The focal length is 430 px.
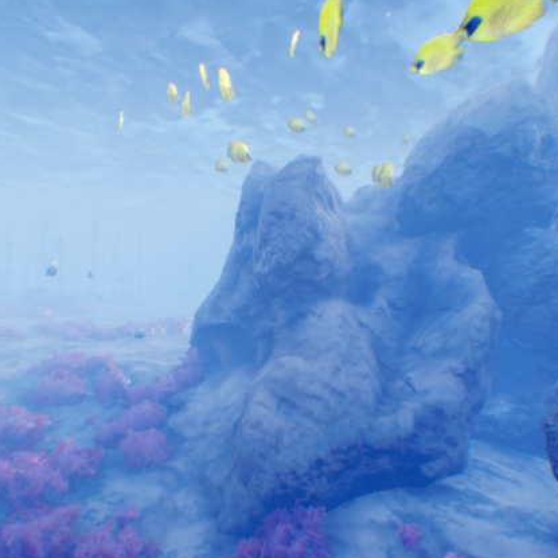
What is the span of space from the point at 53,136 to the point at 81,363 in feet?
76.5

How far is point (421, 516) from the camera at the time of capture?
26.4 feet

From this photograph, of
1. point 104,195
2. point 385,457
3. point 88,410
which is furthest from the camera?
point 104,195

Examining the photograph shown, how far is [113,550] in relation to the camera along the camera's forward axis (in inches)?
276

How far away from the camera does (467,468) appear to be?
9.73 meters

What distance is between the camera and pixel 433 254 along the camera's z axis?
464 inches

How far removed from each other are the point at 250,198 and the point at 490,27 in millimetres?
9665

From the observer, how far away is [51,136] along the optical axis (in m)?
30.6

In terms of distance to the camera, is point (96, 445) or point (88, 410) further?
point (88, 410)

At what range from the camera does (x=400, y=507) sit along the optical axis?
8.21 metres

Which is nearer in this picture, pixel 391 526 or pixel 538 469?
pixel 391 526

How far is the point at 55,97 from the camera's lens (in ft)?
77.8

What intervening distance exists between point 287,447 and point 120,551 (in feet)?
11.6

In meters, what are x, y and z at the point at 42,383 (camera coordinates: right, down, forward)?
(-7.25, 3.22, 12.59)

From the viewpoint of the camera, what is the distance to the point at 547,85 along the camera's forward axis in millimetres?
13360

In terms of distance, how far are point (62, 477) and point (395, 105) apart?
901 inches

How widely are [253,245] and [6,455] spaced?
313 inches

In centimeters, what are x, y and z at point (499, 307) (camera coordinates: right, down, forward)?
(571, 77, 1158)

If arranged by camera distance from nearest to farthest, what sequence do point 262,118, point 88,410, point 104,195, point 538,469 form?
1. point 538,469
2. point 88,410
3. point 262,118
4. point 104,195

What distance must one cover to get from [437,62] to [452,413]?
22.6 feet

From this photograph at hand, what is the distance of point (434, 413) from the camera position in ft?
29.8

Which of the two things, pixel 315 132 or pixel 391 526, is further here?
pixel 315 132

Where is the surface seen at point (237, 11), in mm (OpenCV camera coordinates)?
(-1552, -9581, 15808)
